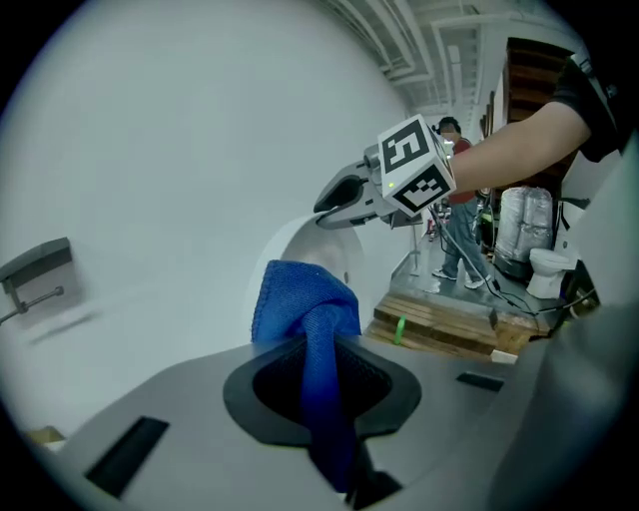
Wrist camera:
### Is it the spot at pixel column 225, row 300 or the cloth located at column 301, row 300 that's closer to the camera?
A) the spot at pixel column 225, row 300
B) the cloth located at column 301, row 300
B

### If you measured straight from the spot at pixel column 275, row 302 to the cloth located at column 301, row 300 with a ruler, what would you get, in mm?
18 mm

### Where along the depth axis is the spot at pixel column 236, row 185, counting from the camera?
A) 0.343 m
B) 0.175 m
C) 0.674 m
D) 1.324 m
A

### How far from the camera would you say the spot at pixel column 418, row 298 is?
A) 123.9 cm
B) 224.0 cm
A

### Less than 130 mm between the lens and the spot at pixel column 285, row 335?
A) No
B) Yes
B

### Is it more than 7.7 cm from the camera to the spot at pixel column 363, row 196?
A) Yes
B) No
A

